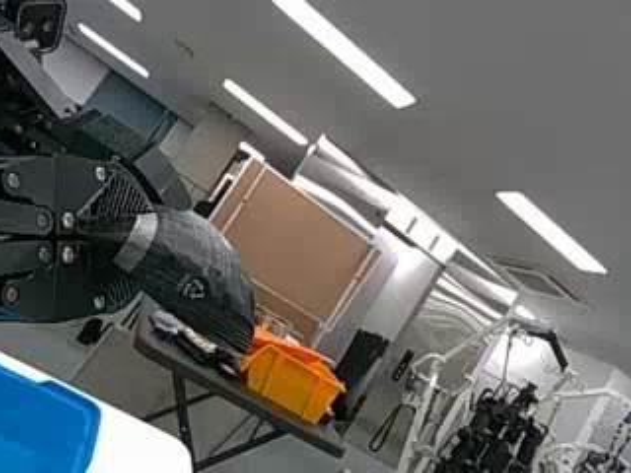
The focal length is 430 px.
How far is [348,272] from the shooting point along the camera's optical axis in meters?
3.848

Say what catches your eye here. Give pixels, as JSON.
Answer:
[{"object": "black package", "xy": [196, 272]}]

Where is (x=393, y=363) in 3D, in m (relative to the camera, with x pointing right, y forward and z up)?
(0.877, 4.965, -1.455)

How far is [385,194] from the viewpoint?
194.20 inches

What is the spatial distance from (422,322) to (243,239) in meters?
2.618

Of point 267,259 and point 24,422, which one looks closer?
point 24,422

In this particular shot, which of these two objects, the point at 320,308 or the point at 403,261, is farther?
the point at 403,261

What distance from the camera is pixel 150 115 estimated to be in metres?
6.125

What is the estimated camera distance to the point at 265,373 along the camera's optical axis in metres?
1.435

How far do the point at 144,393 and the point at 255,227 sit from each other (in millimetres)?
1700

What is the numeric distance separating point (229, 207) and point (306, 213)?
661 millimetres

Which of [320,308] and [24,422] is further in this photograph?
[320,308]

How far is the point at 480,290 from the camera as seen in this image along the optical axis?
17.374 feet

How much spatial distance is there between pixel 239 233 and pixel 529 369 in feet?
12.825

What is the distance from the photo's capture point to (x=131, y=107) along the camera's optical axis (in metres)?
6.024

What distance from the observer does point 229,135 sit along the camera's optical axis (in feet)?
19.708

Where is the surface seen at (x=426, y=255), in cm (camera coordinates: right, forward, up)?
(126.9, 503.0, -21.5)

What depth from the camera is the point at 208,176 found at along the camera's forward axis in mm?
5940
